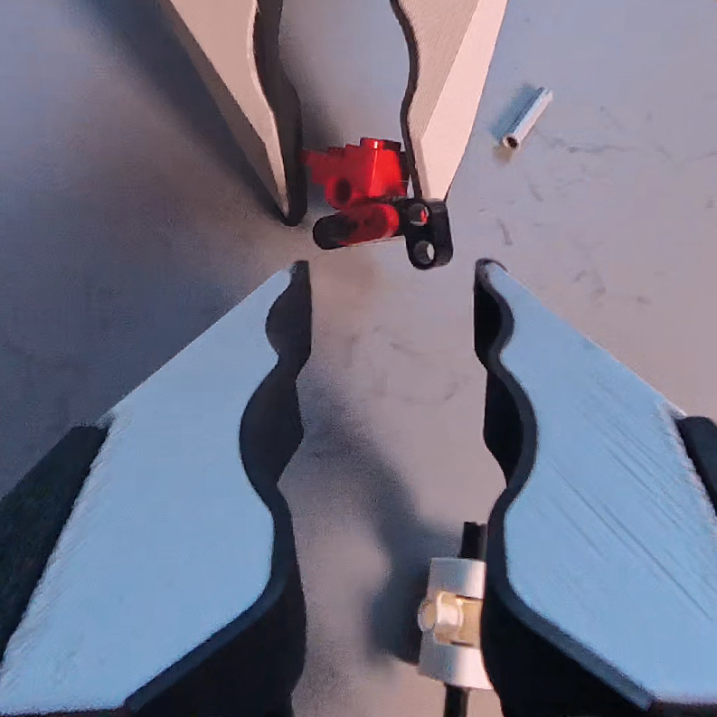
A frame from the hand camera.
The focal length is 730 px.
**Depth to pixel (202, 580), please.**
roughly 7.5 centimeters

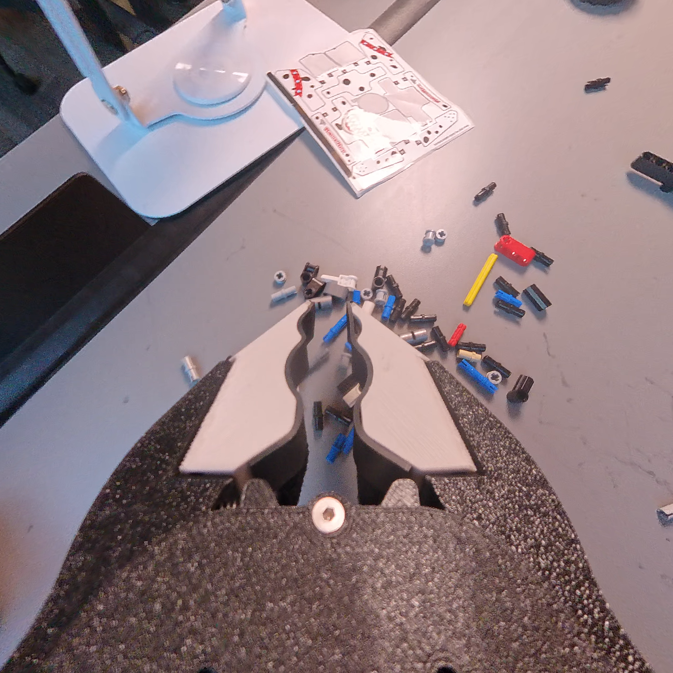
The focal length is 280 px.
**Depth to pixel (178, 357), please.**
roughly 17.7 centimeters

